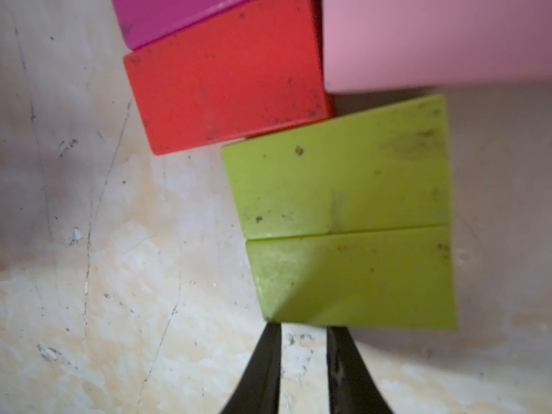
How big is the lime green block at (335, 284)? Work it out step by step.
Physical size: about 5.9 cm
Edges: (257, 291), (453, 276)
Size in pixels = sqrt((453 - 257)^2 + (291 - 276)^2) = 197 px
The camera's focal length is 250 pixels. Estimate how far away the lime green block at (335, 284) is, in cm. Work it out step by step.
Distance = focal length * physical size / size in pixels = 250 * 5.9 / 197 = 7.5 cm
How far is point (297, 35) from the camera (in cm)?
6.0
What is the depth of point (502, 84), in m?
0.06
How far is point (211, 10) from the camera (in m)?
0.06
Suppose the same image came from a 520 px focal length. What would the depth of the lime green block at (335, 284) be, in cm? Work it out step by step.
Distance = focal length * physical size / size in pixels = 520 * 5.9 / 197 = 15.6 cm
